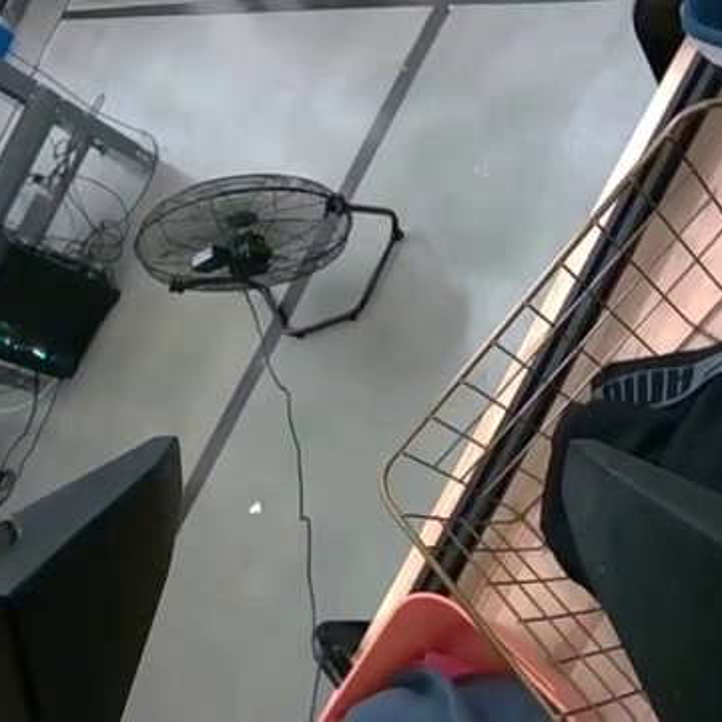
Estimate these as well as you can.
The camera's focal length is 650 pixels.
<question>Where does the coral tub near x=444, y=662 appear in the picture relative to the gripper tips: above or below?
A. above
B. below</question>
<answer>B</answer>
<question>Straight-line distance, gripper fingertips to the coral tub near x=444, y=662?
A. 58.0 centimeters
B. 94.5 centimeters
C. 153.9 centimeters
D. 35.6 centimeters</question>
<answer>D</answer>
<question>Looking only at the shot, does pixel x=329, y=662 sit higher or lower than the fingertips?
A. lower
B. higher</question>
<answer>A</answer>
